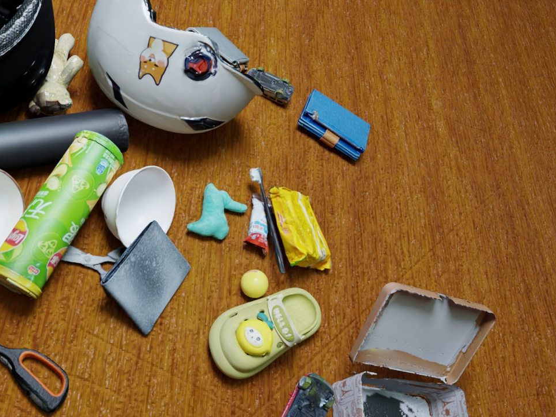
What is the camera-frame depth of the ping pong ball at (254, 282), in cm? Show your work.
Edges: (254, 269), (254, 298)
Physical size across the view: about 4.2 cm
Size in the image = 298 - 269 = 29 px
Focal length: about 530 px
Depth = focal length * physical size / size in the image = 530 * 4.2 / 29 = 76.8 cm
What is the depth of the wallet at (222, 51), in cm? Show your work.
Edges: (195, 27), (245, 68)
Physical size across the view: about 11.4 cm
Size in the image = sqrt((245 - 195)^2 + (68 - 27)^2) = 65 px
Depth = focal length * physical size / size in the image = 530 * 11.4 / 65 = 93.0 cm
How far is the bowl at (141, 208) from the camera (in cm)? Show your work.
Edges: (104, 217), (175, 190)
Physical size across the view: about 10.3 cm
Size in the image = sqrt((175 - 104)^2 + (217 - 190)^2) = 76 px
Depth = focal length * physical size / size in the image = 530 * 10.3 / 76 = 71.8 cm
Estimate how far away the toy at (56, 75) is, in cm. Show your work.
Edges: (70, 33), (36, 115)
Physical size across the view: about 13.3 cm
Size in the image = sqrt((70 - 36)^2 + (115 - 33)^2) = 89 px
Depth = focal length * physical size / size in the image = 530 * 13.3 / 89 = 79.2 cm
